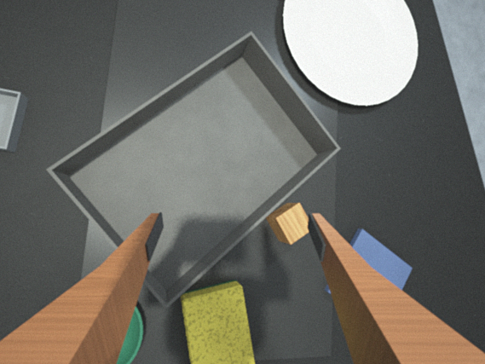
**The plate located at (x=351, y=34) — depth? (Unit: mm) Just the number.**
461

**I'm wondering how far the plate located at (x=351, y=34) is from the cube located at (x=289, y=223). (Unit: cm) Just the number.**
32.5

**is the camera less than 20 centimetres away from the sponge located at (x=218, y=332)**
No

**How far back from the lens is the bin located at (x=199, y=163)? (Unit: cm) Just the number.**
37.9

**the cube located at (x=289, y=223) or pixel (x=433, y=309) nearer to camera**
cube located at (x=289, y=223)

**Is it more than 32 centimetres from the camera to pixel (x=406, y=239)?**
Yes

